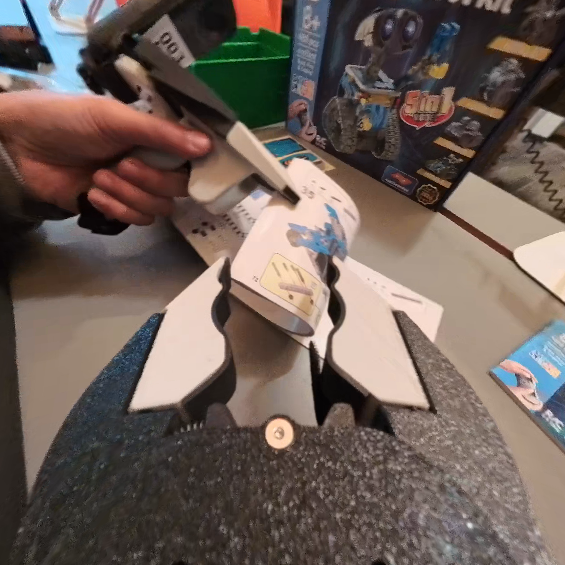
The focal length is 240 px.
Along the camera's viewing axis, the surface at <480, 354> is 22.4 centimeters out.
The surface at <398, 31> appears at a camera distance of 27.0 centimeters.
The range offset of the surface at <368, 301> beyond the surface at <364, 415> is 3.0 centimeters.
Relative to the camera, the surface at <275, 24> sits at a depth of 55.3 centimeters.
